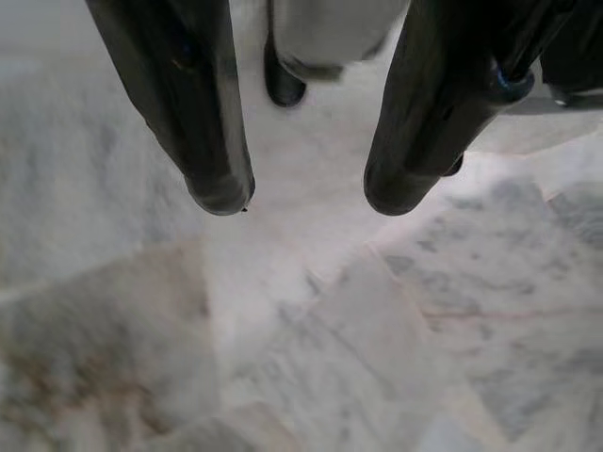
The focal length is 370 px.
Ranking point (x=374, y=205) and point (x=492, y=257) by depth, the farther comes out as point (x=492, y=257).
